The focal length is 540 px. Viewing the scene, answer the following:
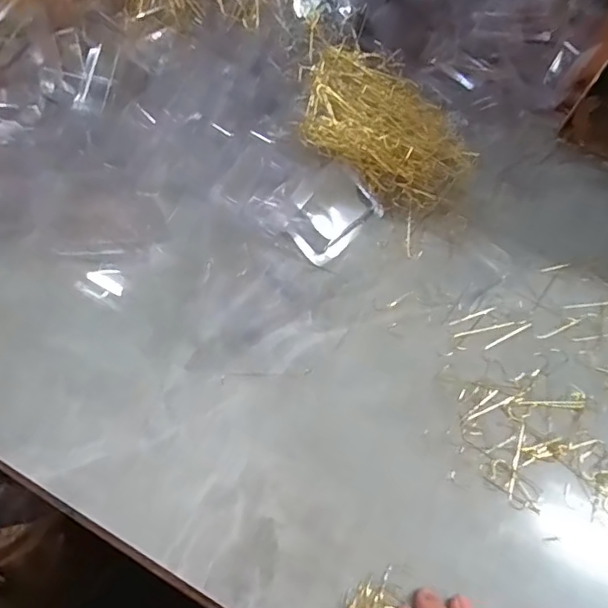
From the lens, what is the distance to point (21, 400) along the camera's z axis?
0.37 meters

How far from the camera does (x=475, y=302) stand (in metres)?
0.45

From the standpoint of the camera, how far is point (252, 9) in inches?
18.89

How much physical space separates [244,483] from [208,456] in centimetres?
3.0

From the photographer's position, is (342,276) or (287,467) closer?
(287,467)

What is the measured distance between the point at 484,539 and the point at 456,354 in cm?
13.3

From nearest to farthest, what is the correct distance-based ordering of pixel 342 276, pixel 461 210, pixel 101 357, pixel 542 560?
pixel 542 560, pixel 101 357, pixel 342 276, pixel 461 210

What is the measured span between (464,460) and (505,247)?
20.9cm

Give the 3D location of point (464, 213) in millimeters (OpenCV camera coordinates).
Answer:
(150, -84, 506)

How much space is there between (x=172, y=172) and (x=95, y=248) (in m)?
0.10

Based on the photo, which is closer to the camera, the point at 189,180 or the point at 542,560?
the point at 542,560

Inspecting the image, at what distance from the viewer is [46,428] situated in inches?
14.14

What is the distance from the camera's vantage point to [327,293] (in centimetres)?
44.2

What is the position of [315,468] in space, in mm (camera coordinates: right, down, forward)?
(8, 109, 358)

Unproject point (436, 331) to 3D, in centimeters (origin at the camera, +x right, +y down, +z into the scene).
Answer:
(10.5, 2.1, 42.6)

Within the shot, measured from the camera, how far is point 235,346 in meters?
0.41

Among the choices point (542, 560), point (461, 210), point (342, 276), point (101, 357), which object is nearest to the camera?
point (542, 560)

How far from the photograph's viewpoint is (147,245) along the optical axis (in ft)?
1.51

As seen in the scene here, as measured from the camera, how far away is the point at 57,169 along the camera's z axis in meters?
0.47

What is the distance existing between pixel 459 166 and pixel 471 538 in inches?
12.38

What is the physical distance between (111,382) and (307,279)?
0.564 ft

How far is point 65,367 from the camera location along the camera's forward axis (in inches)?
15.39

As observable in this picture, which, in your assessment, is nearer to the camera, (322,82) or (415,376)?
(415,376)
